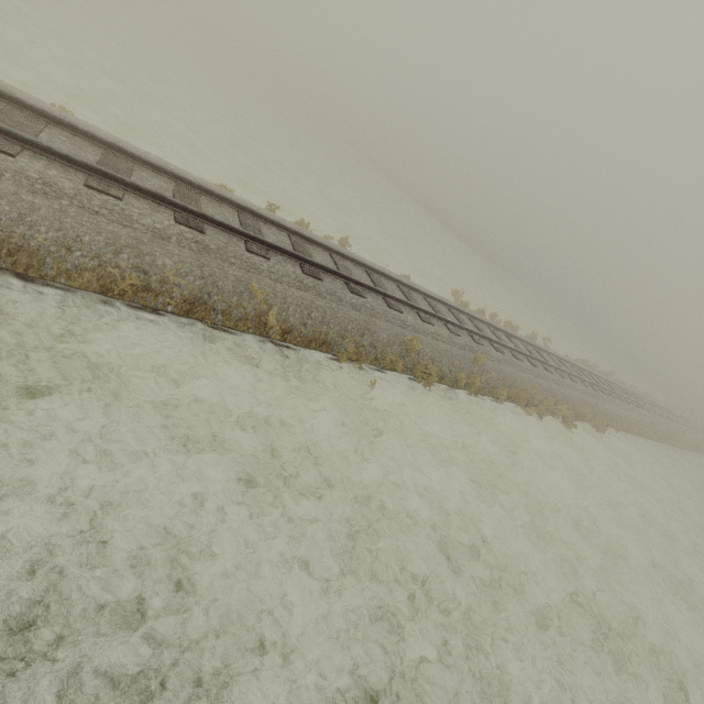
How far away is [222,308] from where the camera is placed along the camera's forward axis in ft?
20.9

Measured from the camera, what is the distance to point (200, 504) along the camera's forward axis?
4.52 metres

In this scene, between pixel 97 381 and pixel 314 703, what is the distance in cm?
474

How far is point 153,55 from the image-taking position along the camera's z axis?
919 inches

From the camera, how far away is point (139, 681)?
3.13 meters

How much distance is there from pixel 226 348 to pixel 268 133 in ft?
88.4

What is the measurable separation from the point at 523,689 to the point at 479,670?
820mm

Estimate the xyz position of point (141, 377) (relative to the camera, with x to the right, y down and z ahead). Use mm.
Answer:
(-3219, 395, 5379)

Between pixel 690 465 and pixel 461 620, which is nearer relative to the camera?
pixel 461 620

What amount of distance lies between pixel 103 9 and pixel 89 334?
110 ft

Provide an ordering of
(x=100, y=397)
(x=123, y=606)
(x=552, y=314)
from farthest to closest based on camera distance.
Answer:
1. (x=552, y=314)
2. (x=100, y=397)
3. (x=123, y=606)

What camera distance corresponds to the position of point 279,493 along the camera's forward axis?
5.28m

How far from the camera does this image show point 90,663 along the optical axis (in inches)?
120

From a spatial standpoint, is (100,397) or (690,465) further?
(690,465)

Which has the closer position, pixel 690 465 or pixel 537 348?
pixel 537 348

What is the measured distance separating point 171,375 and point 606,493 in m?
14.0

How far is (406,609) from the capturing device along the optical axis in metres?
5.04

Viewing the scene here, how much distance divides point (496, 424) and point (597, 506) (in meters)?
3.89

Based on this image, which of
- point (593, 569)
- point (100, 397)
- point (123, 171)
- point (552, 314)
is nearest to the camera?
point (100, 397)

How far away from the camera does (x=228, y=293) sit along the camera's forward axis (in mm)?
6488

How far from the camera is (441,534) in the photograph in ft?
21.3

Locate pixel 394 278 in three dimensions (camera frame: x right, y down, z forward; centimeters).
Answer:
(143, -247, 1190)

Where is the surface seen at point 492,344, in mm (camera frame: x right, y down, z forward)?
(5388, -275, 13523)
